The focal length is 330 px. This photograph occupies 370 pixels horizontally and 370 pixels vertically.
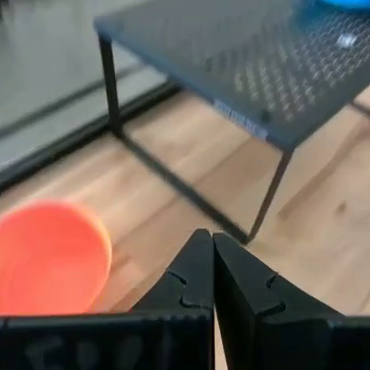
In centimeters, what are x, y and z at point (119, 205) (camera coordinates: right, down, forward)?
(-7.0, 2.1, 35.5)

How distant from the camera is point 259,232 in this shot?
33.4cm

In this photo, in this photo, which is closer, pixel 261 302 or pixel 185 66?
pixel 261 302

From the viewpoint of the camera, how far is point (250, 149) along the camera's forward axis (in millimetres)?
397

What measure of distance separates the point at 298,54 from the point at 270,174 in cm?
12.7

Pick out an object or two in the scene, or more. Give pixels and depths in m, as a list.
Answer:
- orange bowl (38,256): 0.317 m

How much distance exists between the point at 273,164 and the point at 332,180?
0.066 meters

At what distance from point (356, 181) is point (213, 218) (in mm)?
167

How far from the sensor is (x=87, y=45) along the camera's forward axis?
2.060m

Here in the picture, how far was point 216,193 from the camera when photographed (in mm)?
362

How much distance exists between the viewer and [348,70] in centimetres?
30.4

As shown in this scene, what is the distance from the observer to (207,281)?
0.234ft

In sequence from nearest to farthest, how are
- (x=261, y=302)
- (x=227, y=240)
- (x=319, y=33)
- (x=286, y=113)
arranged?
1. (x=261, y=302)
2. (x=227, y=240)
3. (x=286, y=113)
4. (x=319, y=33)

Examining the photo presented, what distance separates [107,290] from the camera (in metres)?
0.302

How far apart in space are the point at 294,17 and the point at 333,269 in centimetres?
26.9

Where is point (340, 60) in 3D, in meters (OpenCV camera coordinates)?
(0.147, -0.117, 0.313)

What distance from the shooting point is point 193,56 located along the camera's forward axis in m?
0.302
